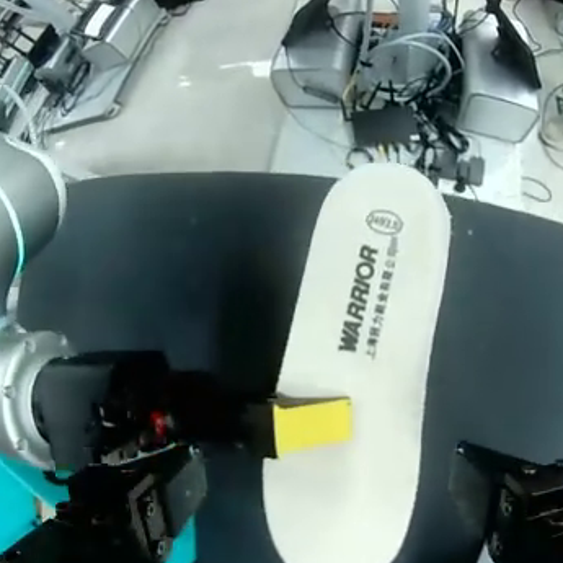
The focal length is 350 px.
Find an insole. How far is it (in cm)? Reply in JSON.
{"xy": [356, 367], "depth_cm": 16.4}
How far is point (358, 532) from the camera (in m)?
0.170
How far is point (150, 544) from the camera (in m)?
0.063
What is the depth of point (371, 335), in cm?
16.2
